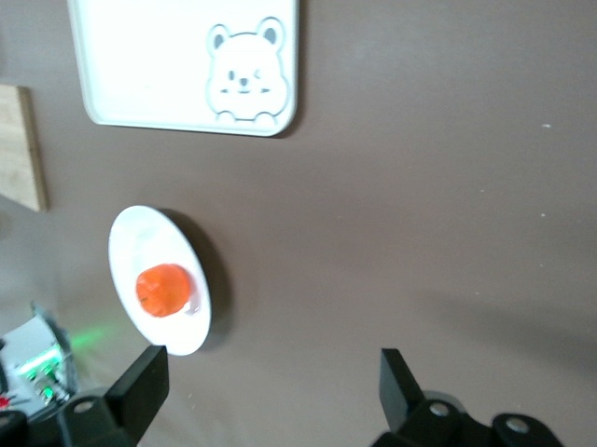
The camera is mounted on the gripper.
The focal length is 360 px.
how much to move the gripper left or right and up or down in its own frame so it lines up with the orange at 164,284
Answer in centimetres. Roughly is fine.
Go 17 centimeters left and 5 centimeters down.
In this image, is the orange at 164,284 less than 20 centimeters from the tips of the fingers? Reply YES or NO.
NO
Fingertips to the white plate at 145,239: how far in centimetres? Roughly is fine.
That's about 43 centimeters.
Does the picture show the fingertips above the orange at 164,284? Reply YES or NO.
NO.
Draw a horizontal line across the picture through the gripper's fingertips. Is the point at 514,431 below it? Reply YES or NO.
YES.
